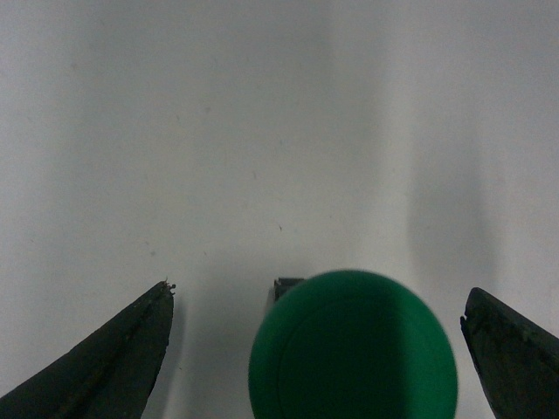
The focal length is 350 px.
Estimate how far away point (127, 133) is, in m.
0.144
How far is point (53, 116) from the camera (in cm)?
14.3
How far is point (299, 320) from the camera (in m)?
0.068
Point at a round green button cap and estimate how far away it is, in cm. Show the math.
Position in the image: (348, 346)
Edge pixels: (253, 344), (449, 344)
Size in pixels = 449 - 253 = 196 px
Physical size ≈ 4.0 cm
Distance = focal length * physical size / size in pixels = 350 * 4.0 / 196 = 7.1 cm
